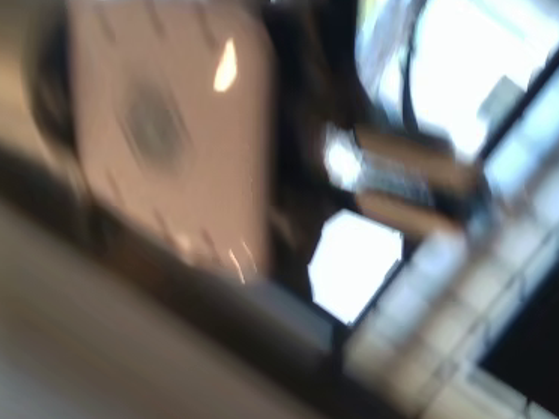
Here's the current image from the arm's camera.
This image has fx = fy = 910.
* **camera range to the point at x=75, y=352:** 1148 mm.
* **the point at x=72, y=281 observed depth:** 1164 mm.
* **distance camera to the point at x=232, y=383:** 1190 mm.
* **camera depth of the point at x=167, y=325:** 1184 mm.
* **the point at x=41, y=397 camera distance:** 1128 mm.
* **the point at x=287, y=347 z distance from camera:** 1221 mm.
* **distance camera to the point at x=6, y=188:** 1163 mm.
